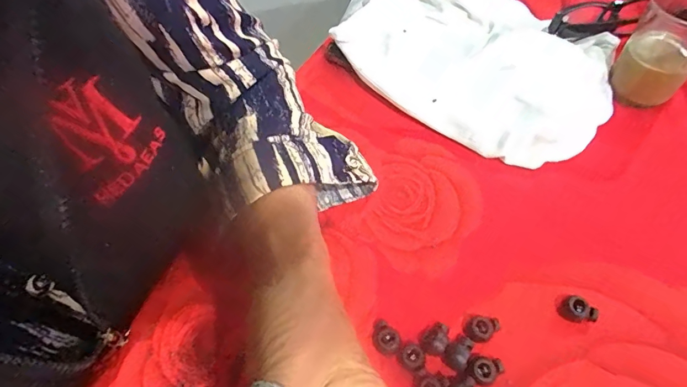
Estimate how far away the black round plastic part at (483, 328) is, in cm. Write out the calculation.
Opposite edges: (462, 328), (499, 328)
True size: about 2.2 cm
Apparent size = 499 - 462 = 37 px
Focal length: about 430 px
Depth = focal length * true size / apparent size = 430 * 2.2 / 37 = 25.6 cm
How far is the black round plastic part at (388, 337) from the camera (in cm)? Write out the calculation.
Opposite edges: (385, 320), (385, 355)
True size: about 2.1 cm
Apparent size = 355 - 320 = 35 px
Depth = focal length * true size / apparent size = 430 * 2.1 / 35 = 25.8 cm
